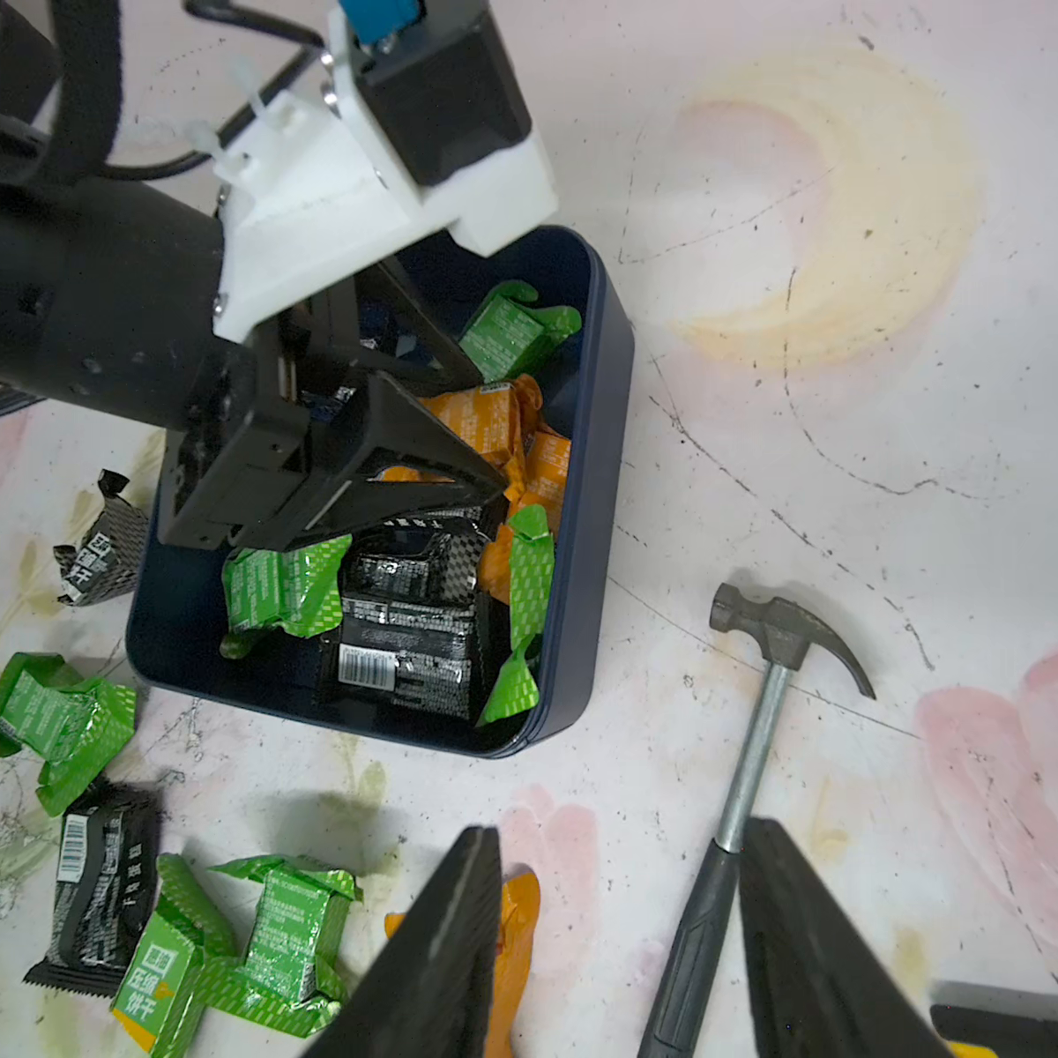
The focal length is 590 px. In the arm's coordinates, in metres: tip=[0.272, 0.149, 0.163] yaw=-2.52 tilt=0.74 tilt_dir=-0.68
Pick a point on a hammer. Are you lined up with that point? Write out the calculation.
Hammer: pixel (759, 724)
Spot straight below the gripper: (704, 752)
Error right in the picture ≈ 0.022 m
Error up in the picture ≈ 0.011 m
Picture right, in the arm's axes = (cos(yaw), sin(yaw)) = (cos(-2.52), sin(-2.52)) = (-0.813, -0.582)
Picture up, in the arm's axes = (-sin(yaw), cos(yaw)) = (0.582, -0.813)
Move = error right · picture right + error up · picture up = 0.022 · (-0.813, -0.582) + 0.011 · (0.582, -0.813) = (-0.011, -0.022) m
New position = tip + move = (0.272, 0.149) + (-0.011, -0.022) = (0.261, 0.127) m
Distance to move = √((-0.011)² + (-0.022)²) = 0.025 m
Lined up (within 0.02 m)? 0.025 ≥ 0.02, so no
